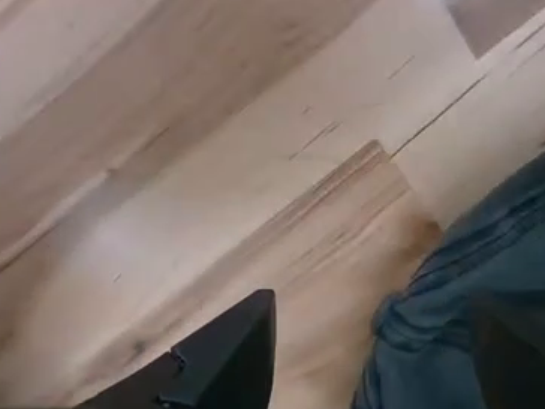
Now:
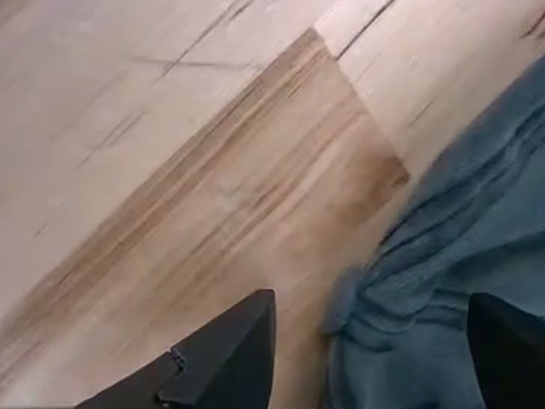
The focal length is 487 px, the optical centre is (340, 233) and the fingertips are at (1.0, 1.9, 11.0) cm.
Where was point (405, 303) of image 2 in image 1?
[422, 318]
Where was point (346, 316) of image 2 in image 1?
[381, 322]
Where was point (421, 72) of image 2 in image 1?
[454, 166]
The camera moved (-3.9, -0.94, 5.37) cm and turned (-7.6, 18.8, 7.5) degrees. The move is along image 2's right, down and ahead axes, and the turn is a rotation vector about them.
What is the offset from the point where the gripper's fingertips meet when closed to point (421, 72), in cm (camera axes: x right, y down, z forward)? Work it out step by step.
Same point in image 1: (454, 166)
Lens distortion: small
Corrected for the turn = (454, 166) rotated by (7.6, -18.8, -7.5) degrees = (279, 96)
Shift in x = 279 - 421 = -142 px
Pixels from centre = 279 - 340 = -61 px
Depth = (focal length * move right - pixels from centre * move ahead) / shift = (487 * (-3.9) - (-61) * 5.37) / (-142) = (-1899.3 - (-327.57)) / (-142) = -1571.73 / (-142) = 11.1 cm
Right of the camera = (x - centre x) * depth / focal length = (421 - 340) * 11.1 / 487 = 1.8 cm
Down from the camera = (y - centre y) * depth / focal length = (72 - 233) * 11.1 / 487 = -3.7 cm
From the fingertips = (right, down, depth) - fingertips = (1.8, -3.7, 11.1) - (1.0, 1.9, 11.0) = (0.8, -5.6, 0.1) cm
Between the fingers? no
